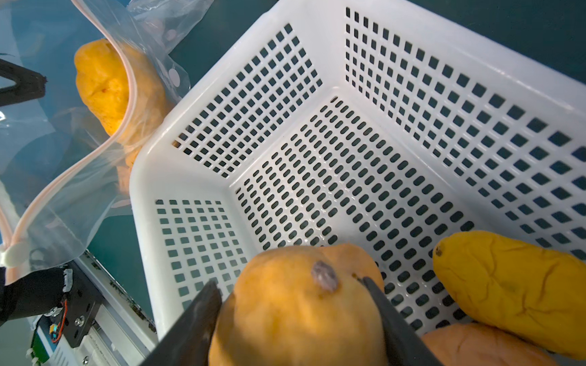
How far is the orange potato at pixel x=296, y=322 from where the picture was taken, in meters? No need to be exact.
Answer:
0.07 m.
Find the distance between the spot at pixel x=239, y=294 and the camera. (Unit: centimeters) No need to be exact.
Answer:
8 cm.
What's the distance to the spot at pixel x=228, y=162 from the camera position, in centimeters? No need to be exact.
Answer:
28 cm.
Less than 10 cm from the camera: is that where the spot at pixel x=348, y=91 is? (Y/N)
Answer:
N.
